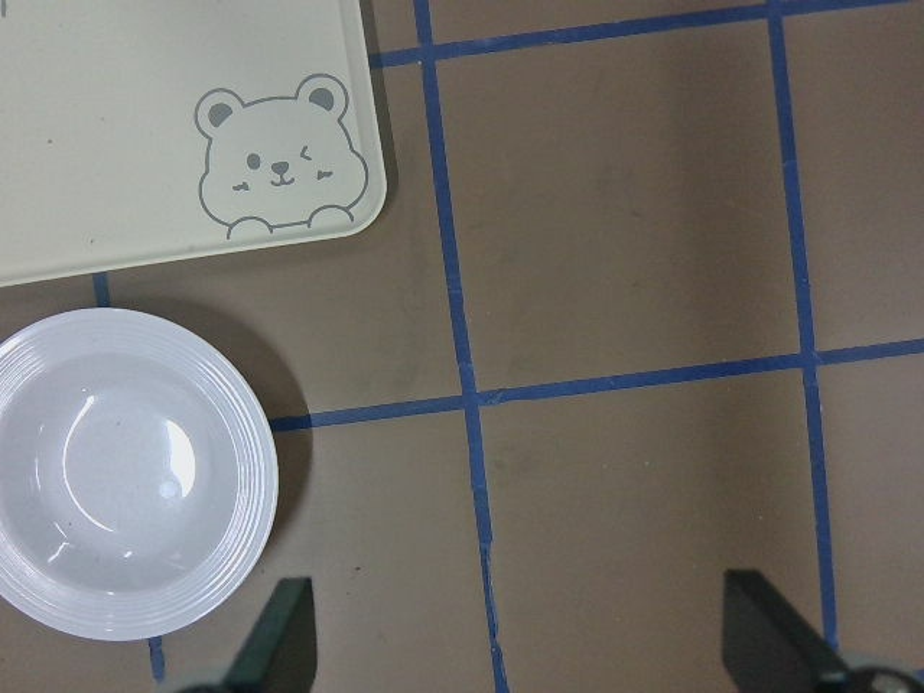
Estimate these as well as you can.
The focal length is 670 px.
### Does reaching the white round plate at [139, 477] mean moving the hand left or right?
Left

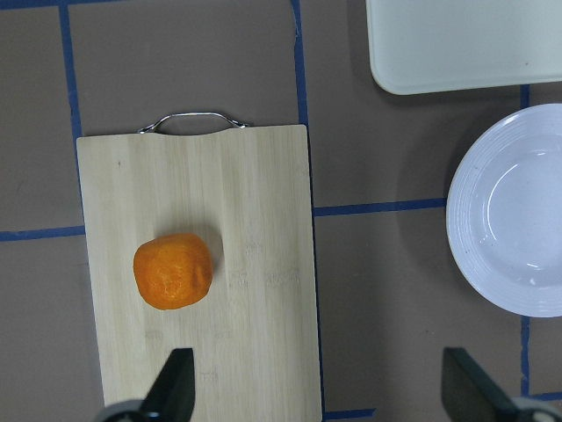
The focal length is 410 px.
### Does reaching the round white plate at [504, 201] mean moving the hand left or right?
Right

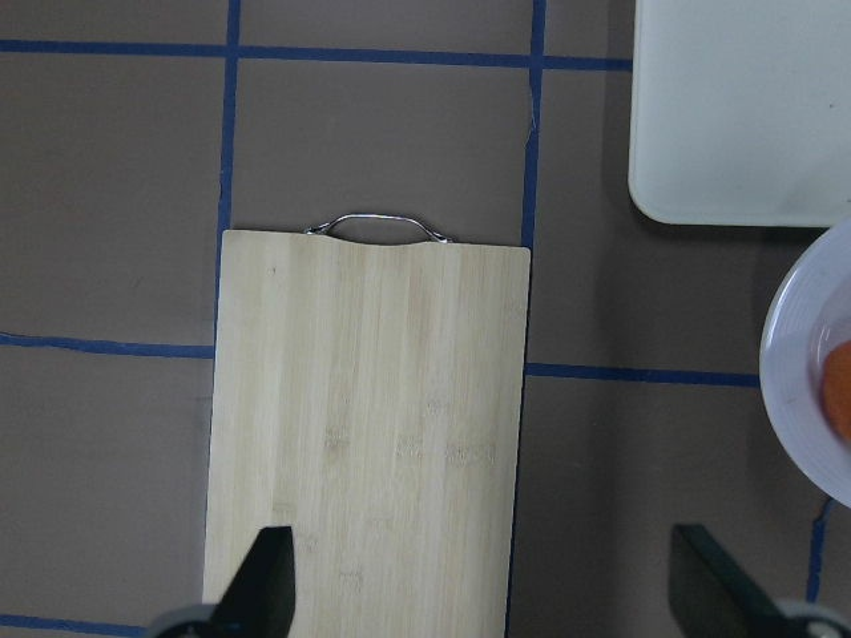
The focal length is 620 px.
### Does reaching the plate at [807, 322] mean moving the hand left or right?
Right

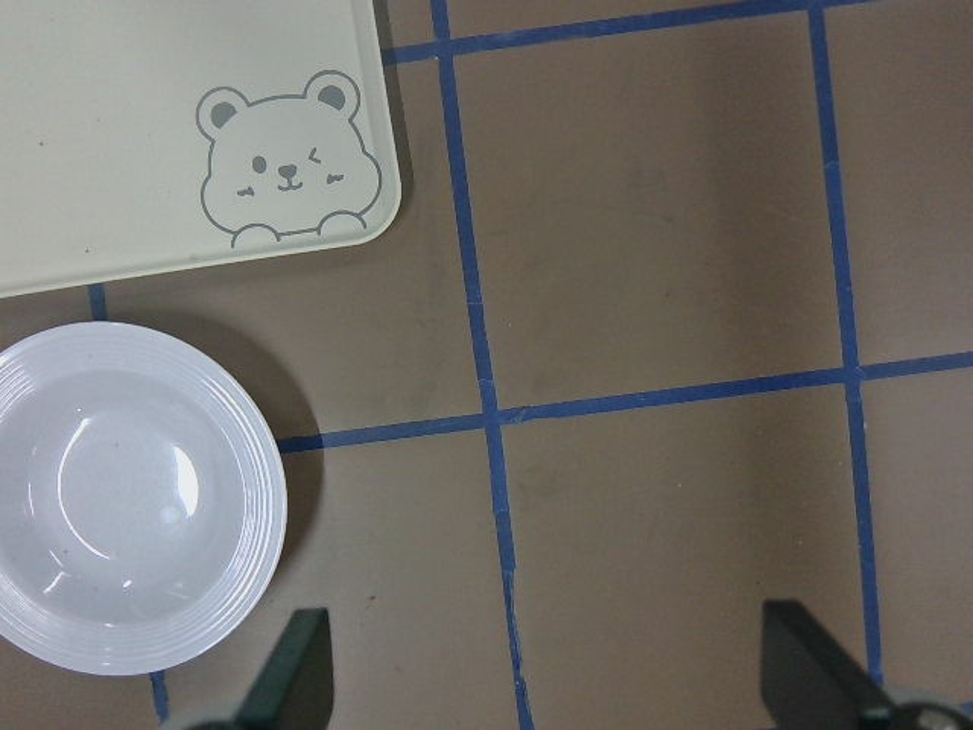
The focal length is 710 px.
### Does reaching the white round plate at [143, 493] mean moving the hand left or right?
Left

